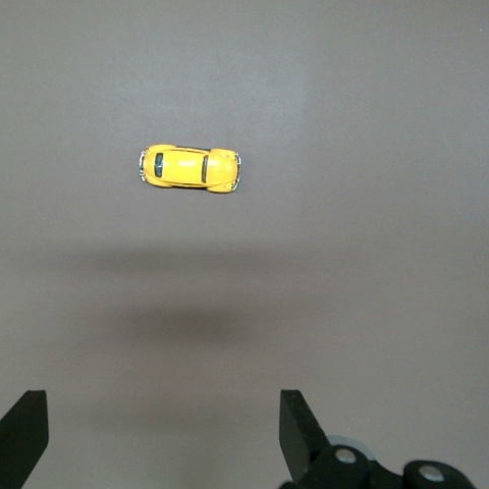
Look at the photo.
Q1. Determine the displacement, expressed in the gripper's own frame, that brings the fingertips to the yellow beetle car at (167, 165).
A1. Left: 1.4 cm, up: 12.9 cm and forward: 27.5 cm

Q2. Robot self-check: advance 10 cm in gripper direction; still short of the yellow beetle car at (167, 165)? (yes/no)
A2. Yes

